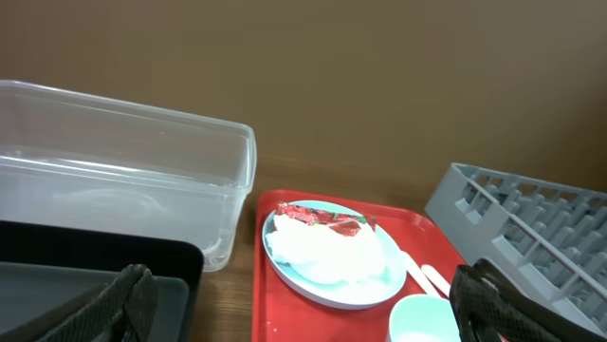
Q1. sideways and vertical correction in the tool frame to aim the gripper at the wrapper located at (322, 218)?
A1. Shift 2.5 centimetres to the right and 16.4 centimetres down.

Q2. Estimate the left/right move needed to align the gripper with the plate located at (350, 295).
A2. Close to 5.1 centimetres to the right.

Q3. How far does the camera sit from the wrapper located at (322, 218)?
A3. About 41.0 centimetres.

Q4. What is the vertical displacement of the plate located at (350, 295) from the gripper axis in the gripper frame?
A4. Roughly 20.0 centimetres down.

